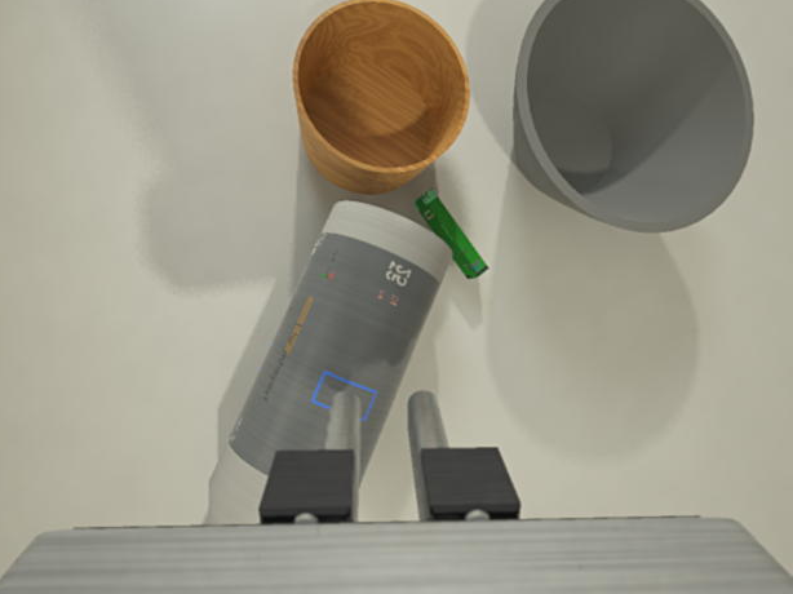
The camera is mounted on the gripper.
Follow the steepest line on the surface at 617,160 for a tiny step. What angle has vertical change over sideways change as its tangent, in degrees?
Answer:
60°
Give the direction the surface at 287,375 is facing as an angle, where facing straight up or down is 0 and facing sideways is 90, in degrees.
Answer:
39°
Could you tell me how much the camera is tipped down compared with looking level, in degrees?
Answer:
77°
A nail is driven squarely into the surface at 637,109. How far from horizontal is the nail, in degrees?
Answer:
29°
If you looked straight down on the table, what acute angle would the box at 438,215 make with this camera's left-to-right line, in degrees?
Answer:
53°
